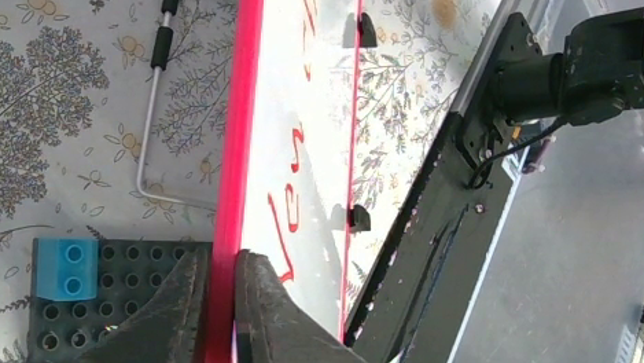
1. what sideways move puts the gripper in line with the blue block, in inches? Reply in plain English.
Best guess: 3.3 inches to the left.
2. I'd like the distance from the camera to the blue block. I need it in inches. Reply in plain English.
The blue block sits about 11.8 inches away.
